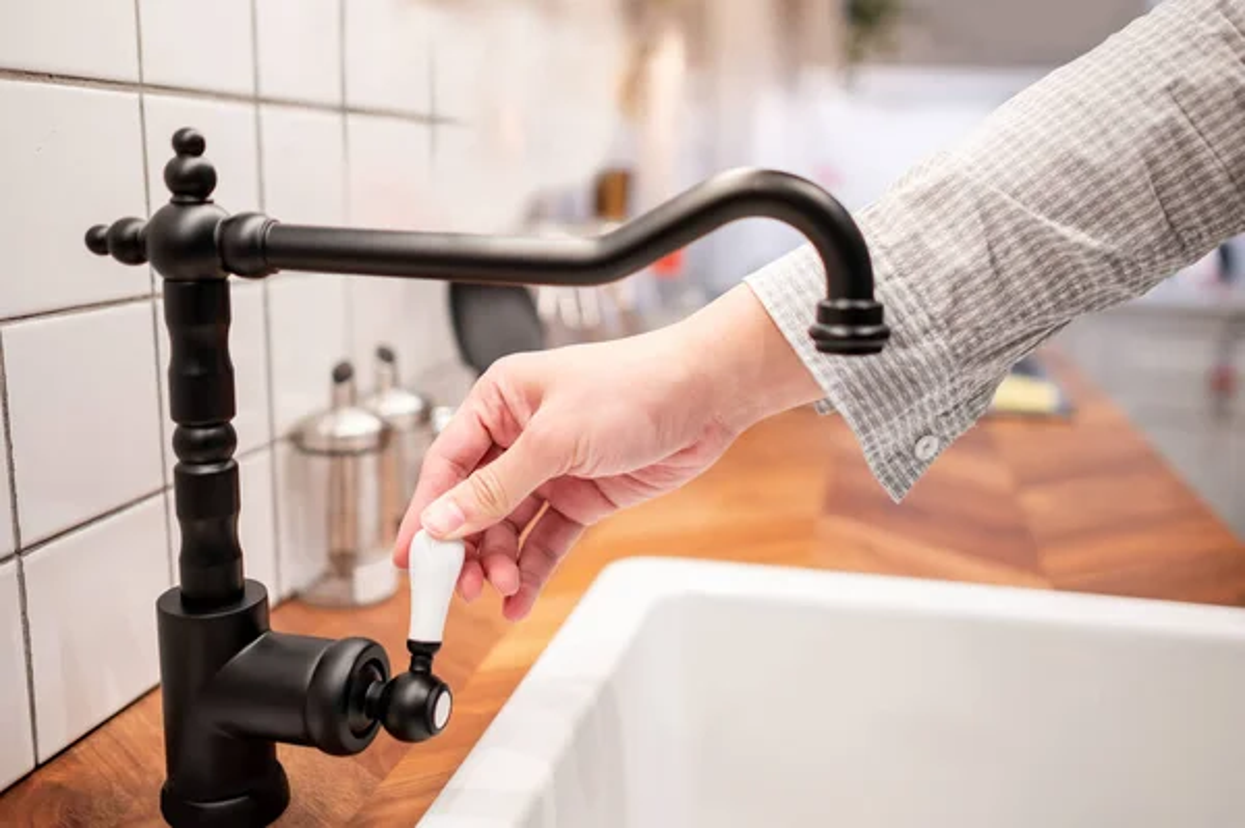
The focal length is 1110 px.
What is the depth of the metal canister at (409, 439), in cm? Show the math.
Edges: (381, 344), (400, 515)
True size ~ 13.9 cm
Size in the image = sqrt((400 - 381)**2 + (515 - 344)**2) = 172 px
Depth = focal length * true size / size in the image = 1110 * 13.9 / 172 = 89.7 cm
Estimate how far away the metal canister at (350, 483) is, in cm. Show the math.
Edges: (340, 361), (352, 607)
True size ~ 18.4 cm
Size in the image = sqrt((352 - 340)**2 + (607 - 361)**2) = 246 px
Depth = focal length * true size / size in the image = 1110 * 18.4 / 246 = 83.0 cm
